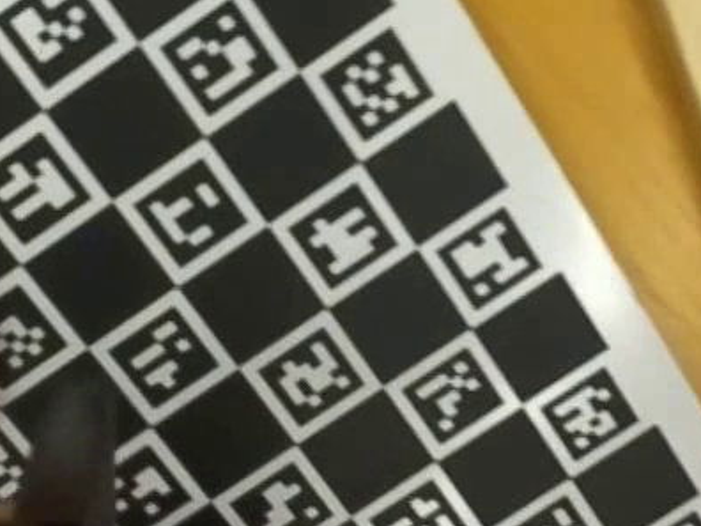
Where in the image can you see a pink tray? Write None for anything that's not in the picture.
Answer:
None
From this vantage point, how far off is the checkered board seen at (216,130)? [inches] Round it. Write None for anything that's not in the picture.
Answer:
9
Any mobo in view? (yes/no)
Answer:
no
